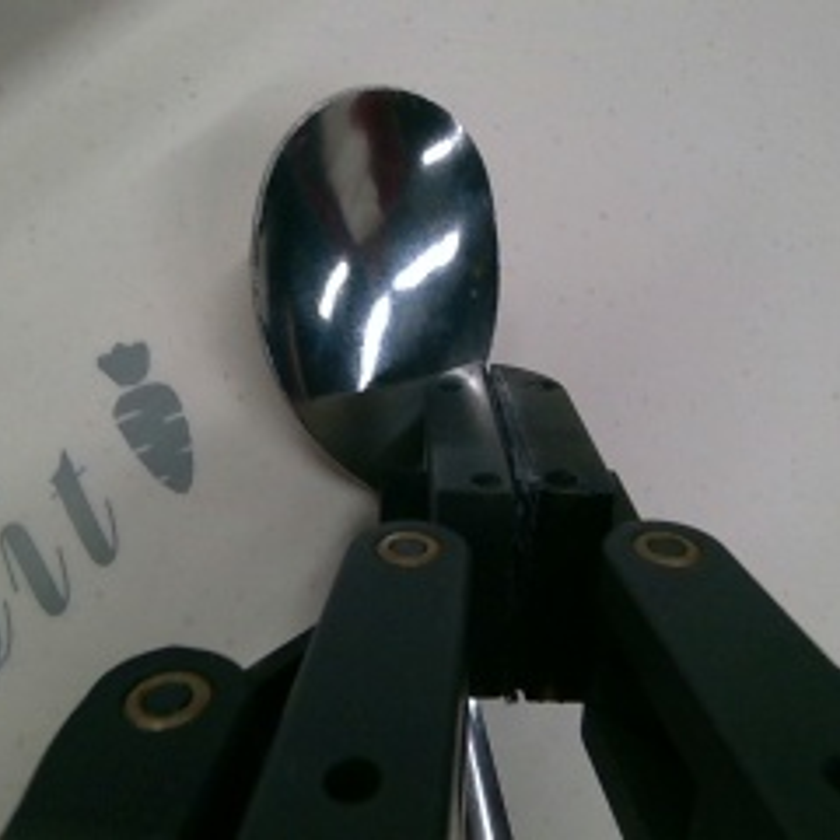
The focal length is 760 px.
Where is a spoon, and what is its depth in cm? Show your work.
Position in the image: (372, 229)
Edge pixels: (374, 89), (374, 484)
Size in the image = 484 - 89 = 395 px
Real size: about 4.6 cm
Depth = focal length * real size / size in the image = 760 * 4.6 / 395 = 8.9 cm
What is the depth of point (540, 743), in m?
0.108
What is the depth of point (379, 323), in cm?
8.8
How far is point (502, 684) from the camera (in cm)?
7.9
